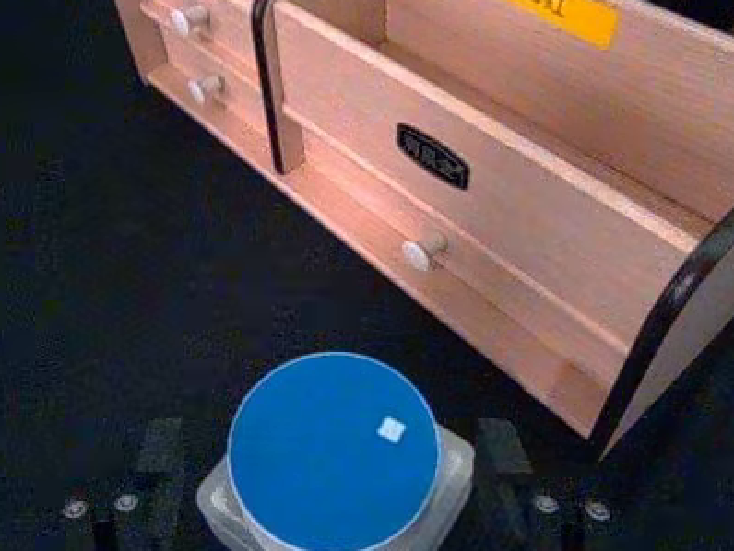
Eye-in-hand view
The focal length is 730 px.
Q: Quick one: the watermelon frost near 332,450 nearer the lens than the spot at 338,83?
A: yes
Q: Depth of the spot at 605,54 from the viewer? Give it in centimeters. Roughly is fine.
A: 23
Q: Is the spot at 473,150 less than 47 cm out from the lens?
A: yes
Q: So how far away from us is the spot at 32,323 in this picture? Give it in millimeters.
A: 274
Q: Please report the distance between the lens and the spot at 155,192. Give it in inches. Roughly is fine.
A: 12
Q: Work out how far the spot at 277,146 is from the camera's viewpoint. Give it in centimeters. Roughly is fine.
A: 30
